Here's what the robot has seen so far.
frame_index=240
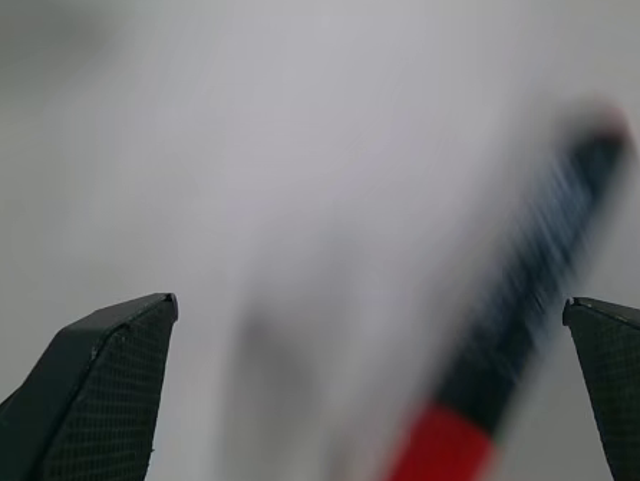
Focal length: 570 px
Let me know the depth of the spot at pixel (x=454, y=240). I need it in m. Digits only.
0.142
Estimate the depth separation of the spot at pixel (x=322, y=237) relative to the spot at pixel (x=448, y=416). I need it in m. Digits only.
0.023
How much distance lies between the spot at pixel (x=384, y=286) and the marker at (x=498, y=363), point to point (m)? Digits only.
0.031
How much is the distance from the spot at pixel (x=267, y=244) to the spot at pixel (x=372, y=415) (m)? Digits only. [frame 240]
0.047
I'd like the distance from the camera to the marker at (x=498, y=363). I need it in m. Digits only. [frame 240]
0.124
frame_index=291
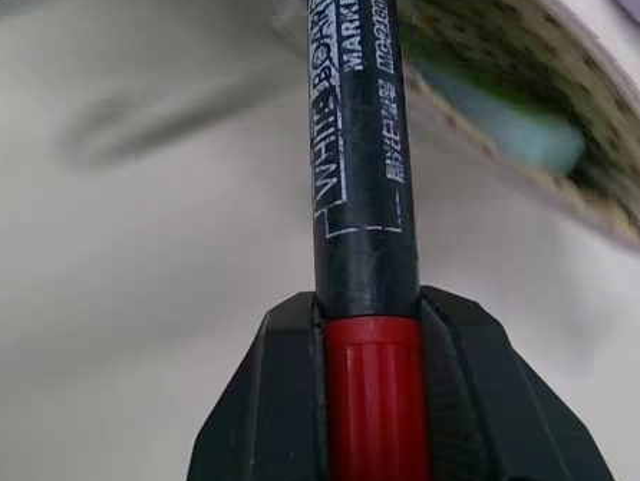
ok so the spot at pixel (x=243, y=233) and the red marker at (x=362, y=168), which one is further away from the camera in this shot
spot at pixel (x=243, y=233)
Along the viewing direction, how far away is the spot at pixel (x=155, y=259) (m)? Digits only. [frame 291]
0.174
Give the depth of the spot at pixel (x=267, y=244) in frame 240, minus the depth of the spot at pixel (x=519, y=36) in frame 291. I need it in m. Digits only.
-0.033
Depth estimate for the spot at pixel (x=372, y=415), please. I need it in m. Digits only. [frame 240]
0.122
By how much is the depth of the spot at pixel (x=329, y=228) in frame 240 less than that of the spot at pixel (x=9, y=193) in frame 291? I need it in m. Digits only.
0.022
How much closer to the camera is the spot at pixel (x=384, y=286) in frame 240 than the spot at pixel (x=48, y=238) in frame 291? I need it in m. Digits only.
0.028
